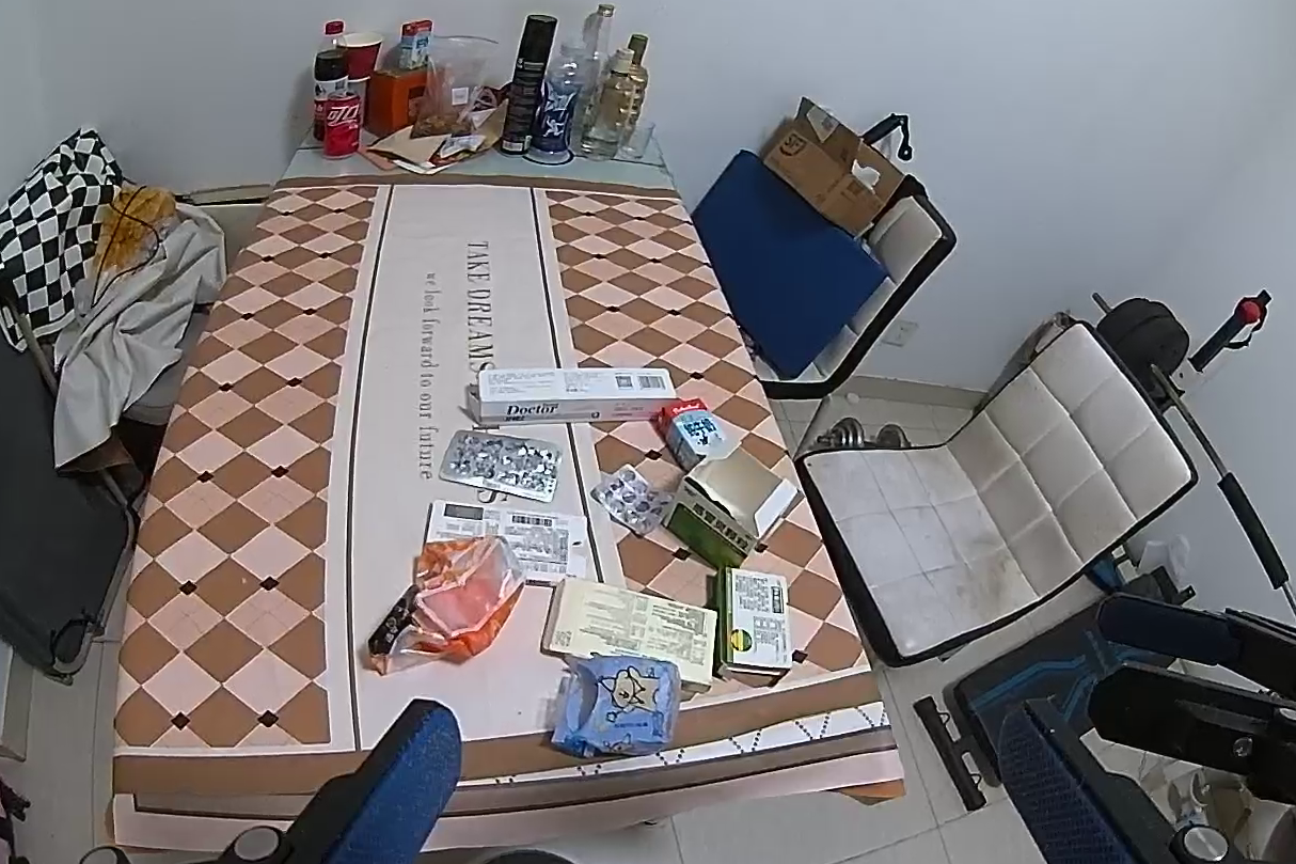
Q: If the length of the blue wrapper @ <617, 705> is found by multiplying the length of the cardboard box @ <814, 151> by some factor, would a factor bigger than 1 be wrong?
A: Yes.
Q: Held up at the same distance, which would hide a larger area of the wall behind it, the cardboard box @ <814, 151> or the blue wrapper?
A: The cardboard box.
